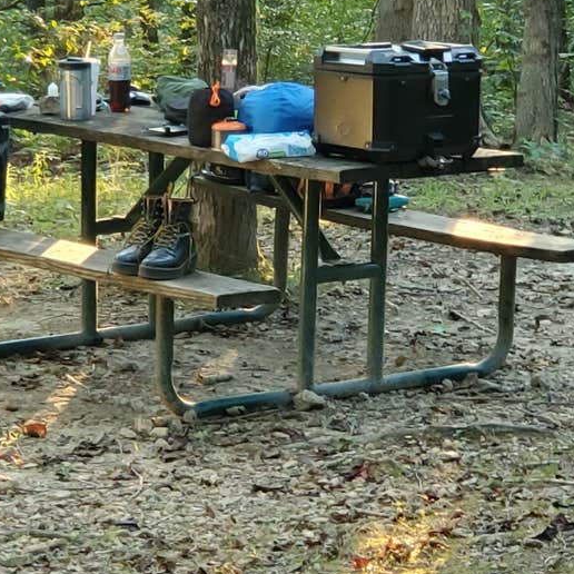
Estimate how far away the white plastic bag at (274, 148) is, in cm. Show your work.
Opposite edges: (221, 149), (314, 146)
Actual span ≈ 38.0 cm
Span in pixels = √((314 - 221)² + (149 - 146)²) = 93 px
Focal length ≈ 1670 px
Distance from the camera = focal length × actual span / span in pixels = 1670 × 38.0 / 93 = 682.4 cm
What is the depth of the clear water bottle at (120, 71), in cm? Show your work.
Opposite edges: (119, 31), (119, 113)
Actual span ≈ 39.6 cm
Span in pixels = 113 - 31 = 82 px
Distance from the camera = focal length × actual span / span in pixels = 1670 × 39.6 / 82 = 806.5 cm
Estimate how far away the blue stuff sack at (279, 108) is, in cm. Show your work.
Opposite edges: (237, 107), (314, 108)
Actual span ≈ 32.5 cm
Span in pixels = √((314 - 237)² + (108 - 107)²) = 77 px
Distance from the camera = focal length × actual span / span in pixels = 1670 × 32.5 / 77 = 704.9 cm
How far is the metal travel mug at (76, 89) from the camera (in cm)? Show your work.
Opposite edges: (77, 57), (77, 121)
Actual span ≈ 30.3 cm
Span in pixels = 121 - 57 = 64 px
Distance from the camera = focal length × actual span / span in pixels = 1670 × 30.3 / 64 = 790.6 cm
